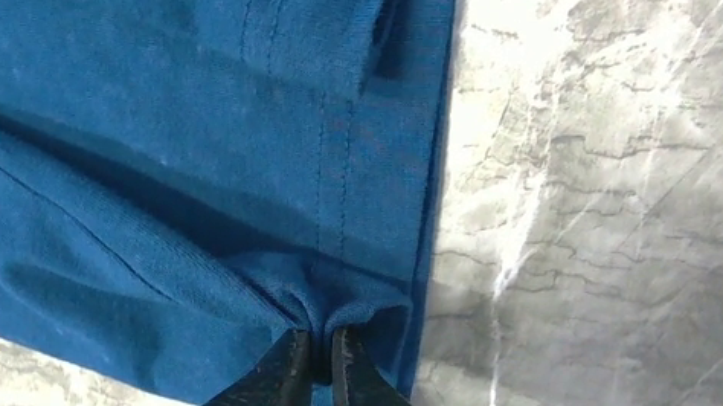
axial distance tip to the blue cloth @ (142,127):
4.2cm
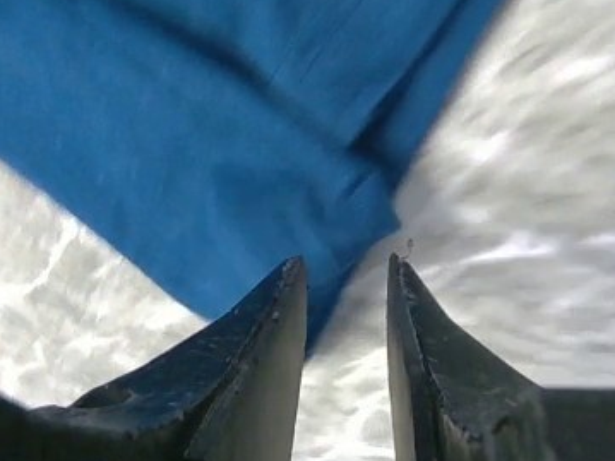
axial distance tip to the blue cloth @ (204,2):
7.3cm
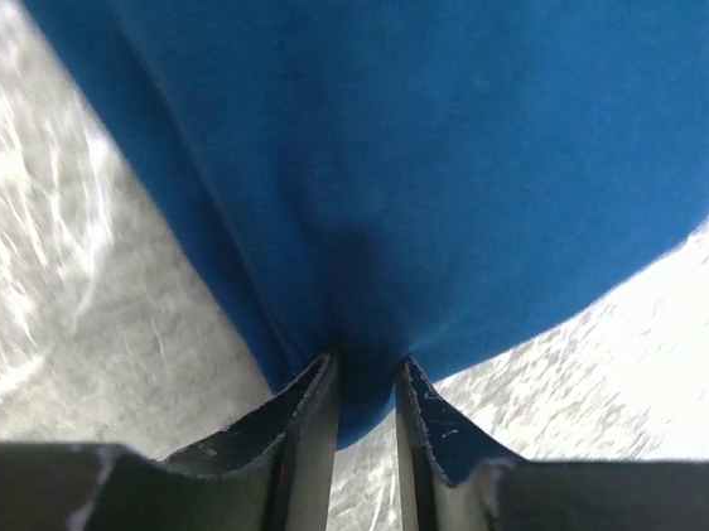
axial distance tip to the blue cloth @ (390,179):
4.0cm
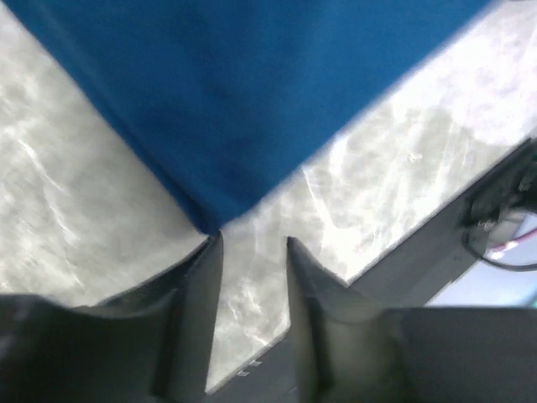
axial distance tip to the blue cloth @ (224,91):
5.5cm
